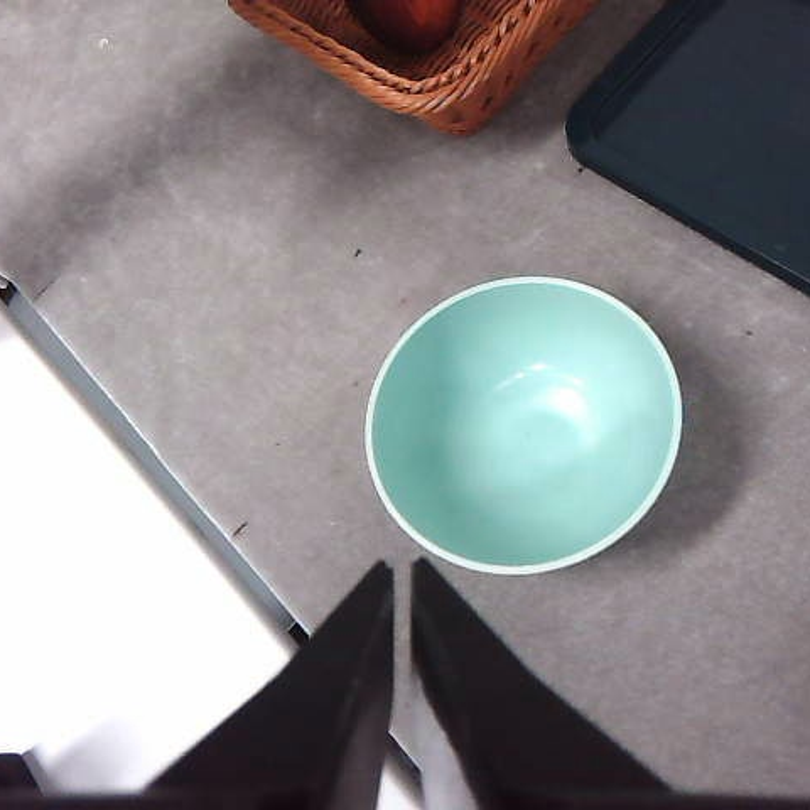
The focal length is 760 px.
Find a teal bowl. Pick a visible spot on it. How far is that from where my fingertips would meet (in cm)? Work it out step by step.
Where the fingertips would meet: pixel (404, 585), depth ≈ 12.3 cm
Teal bowl: pixel (525, 412), depth ≈ 34.7 cm
Forward = object depth - fingertip depth = 34.7 - 12.3 = 22.4 cm
Right of the fingertips ≈ 5.7 cm
Down from the fingertips ≈ -2.5 cm
Total distance = sqrt(forward^2 + right^2 + down^2) = sqrt(22.4^2 + 5.7^2 + (-2.5)^2) = 23.2 cm
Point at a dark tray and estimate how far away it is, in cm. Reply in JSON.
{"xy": [761, 118], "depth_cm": 35.7}
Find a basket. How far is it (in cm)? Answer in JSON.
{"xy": [454, 88], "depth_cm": 35.0}
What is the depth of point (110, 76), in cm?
53.5
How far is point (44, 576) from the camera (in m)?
0.399
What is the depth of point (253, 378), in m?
0.403
